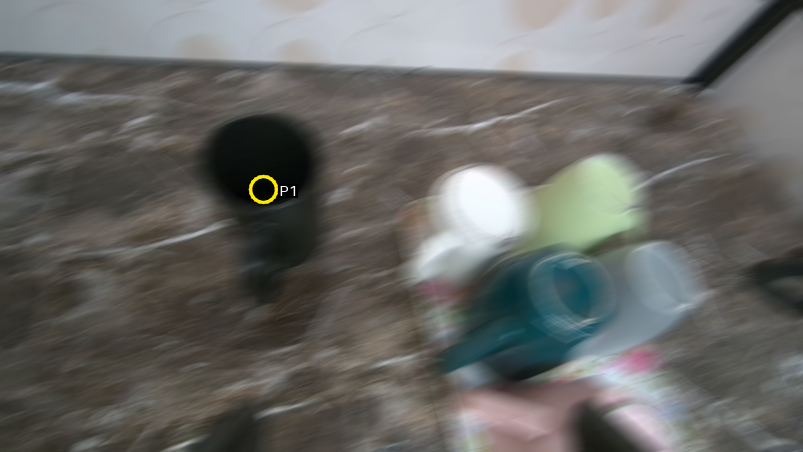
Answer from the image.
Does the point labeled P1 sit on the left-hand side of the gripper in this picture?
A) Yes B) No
A)
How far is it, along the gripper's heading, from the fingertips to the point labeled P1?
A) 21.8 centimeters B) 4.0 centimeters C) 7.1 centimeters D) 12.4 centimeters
A)
